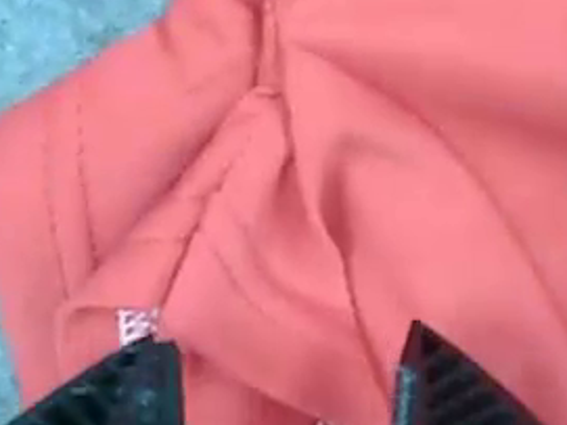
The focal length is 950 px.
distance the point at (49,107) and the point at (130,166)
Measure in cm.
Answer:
1.6cm.
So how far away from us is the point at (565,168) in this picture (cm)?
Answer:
14.5cm.
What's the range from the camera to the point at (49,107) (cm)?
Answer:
14.2cm.
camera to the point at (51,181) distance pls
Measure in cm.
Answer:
14.3cm.
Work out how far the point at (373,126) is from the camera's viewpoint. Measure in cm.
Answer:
13.8cm.
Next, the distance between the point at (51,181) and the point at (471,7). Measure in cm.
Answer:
6.6cm.
